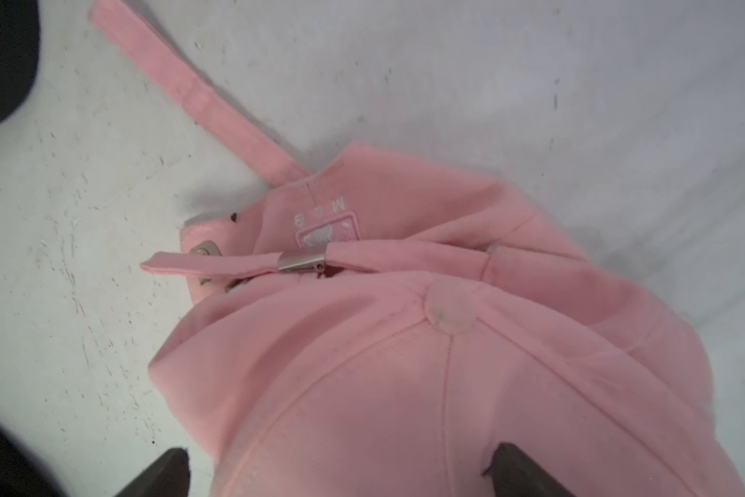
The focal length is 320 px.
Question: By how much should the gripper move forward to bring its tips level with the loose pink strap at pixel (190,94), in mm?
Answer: 113

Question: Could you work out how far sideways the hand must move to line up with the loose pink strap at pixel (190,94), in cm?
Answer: left by 7.2

